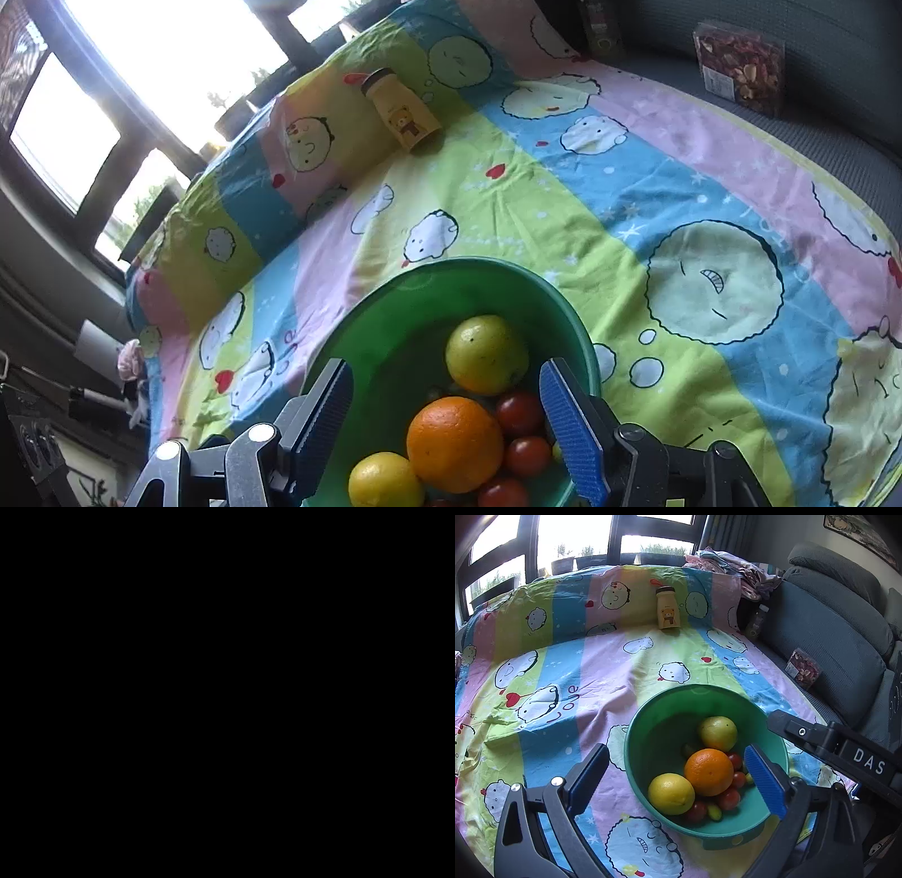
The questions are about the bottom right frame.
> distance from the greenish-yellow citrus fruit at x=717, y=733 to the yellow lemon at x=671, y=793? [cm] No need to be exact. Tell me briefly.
Roughly 11 cm in a straight line.
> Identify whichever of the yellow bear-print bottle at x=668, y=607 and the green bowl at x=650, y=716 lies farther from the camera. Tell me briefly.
The yellow bear-print bottle sits farther back.
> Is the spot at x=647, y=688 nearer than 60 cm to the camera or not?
Yes.
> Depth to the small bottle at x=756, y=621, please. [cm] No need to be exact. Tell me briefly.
Estimated at 59 cm.
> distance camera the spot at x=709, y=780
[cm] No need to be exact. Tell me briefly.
Roughly 18 cm from the viewpoint.
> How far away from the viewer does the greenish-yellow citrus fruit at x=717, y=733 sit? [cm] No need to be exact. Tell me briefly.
Looks like 23 cm.
